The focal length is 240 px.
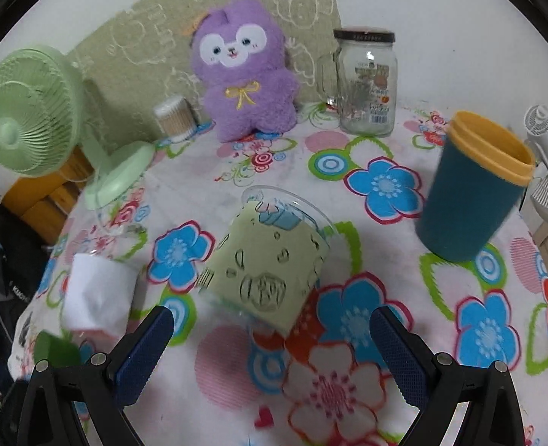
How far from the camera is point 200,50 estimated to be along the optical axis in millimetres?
253

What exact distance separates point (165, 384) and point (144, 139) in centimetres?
46.1

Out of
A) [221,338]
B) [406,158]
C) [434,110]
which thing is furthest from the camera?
[434,110]

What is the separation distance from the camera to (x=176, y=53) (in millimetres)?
299

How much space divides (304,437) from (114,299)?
17.9 cm

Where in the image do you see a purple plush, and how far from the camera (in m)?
[245,69], 0.253 m

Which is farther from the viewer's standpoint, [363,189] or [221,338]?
[363,189]

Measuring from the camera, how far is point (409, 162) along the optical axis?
23.7cm

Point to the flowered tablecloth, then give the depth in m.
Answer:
(350,363), 0.129 m

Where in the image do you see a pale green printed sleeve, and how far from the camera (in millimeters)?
(270, 263), 121 millimeters

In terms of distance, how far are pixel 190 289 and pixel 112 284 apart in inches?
2.76

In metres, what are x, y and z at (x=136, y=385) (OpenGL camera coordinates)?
(-0.051, -0.058, -0.059)

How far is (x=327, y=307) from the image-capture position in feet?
0.52

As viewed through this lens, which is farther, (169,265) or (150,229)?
(150,229)

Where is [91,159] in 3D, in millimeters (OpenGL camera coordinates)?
(-326, 122, -315)

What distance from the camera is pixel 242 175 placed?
273 mm

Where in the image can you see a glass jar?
(367, 84)

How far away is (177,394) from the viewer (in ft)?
0.43

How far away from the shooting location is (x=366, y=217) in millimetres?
201

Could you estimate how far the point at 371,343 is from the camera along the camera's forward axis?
5.28 inches

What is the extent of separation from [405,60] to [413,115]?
12.0 centimetres
